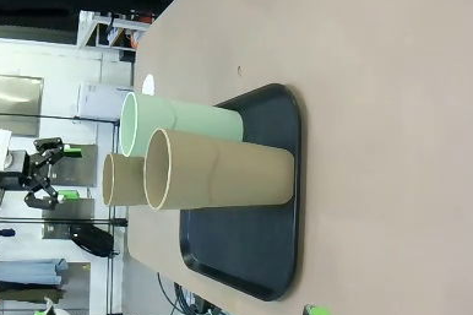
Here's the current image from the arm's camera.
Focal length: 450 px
> If the items were listed from top to bottom as they appear in the image, would the mint cup at <146, 115> come after the tan cup at <191, 170>?
no
> Which side of the mint cup at <146, 115> do I nudge, left or right, so it ends up closer to the middle of the image?
left
